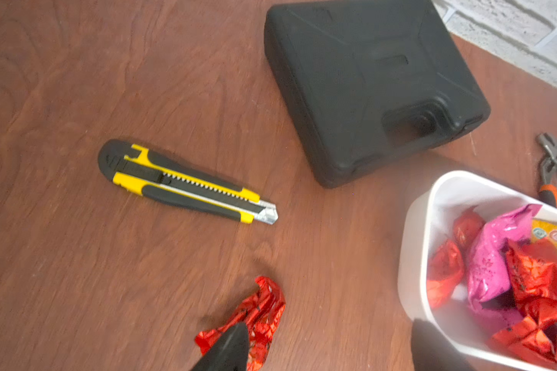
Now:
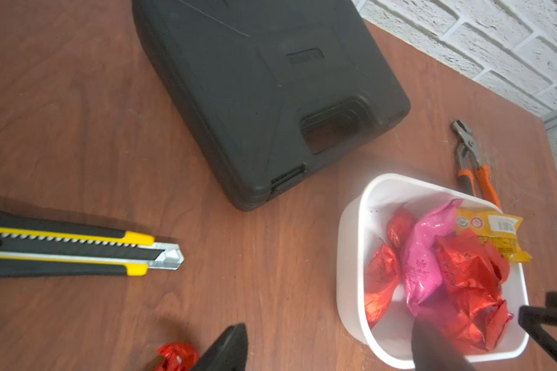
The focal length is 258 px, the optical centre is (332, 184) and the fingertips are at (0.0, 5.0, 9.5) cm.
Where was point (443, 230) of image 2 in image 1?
[515, 235]
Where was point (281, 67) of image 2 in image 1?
[370, 70]
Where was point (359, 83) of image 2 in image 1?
[439, 87]
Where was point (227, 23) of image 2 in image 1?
[331, 34]
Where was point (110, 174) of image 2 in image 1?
[235, 146]
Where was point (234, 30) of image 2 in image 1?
[336, 40]
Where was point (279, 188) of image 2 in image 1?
[359, 169]
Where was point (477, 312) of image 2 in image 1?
[547, 322]
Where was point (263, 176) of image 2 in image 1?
[348, 156]
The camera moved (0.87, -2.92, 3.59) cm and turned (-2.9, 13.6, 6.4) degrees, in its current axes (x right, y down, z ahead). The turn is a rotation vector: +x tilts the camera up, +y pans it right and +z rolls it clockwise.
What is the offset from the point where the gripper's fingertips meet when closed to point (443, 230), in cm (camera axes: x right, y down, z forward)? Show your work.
Same point in image 1: (515, 235)
Lens distortion: small
Corrected for the turn = (515, 235) rotated by (2.9, -13.6, -6.4) degrees = (437, 201)
Disparity in y = 201 - 230 = -29 px
Pixels from centre = 201 - 184 = 17 px
Depth = (focal length * move down - pixels from centre * move ahead) / disparity = (258 * (-2.92) - 17 * 3.59) / (-29) = (-753.36 - 61.03) / (-29) = -814.39 / (-29) = 28.1 cm
Right of the camera ≈ 12.1 cm
Down from the camera ≈ 4.8 cm
Offset = (right, down, depth) - fingertips = (12.1, 4.8, 28.1) - (0.0, 5.0, 9.5) = (12.1, -0.2, 18.6) cm
Between the fingers? no
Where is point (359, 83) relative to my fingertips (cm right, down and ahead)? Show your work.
Same point in image 1: (439, 87)
Lens distortion: small
Corrected for the turn = (439, 87) rotated by (2.9, -13.6, -6.4) degrees = (363, 71)
Disparity in y = 71 - 83 = -12 px
Pixels from centre = 71 - 184 = -113 px
Depth = (focal length * move down - pixels from centre * move ahead) / disparity = (258 * (-2.92) - (-113) * 3.59) / (-12) = (-753.36 - (-405.67)) / (-12) = -347.69 / (-12) = 29.0 cm
Right of the camera ≈ 3.0 cm
Down from the camera ≈ -10.6 cm
Offset = (right, down, depth) - fingertips = (3.0, -10.6, 29.0) - (0.0, 5.0, 9.5) = (3.0, -15.6, 19.5) cm
Between the fingers? no
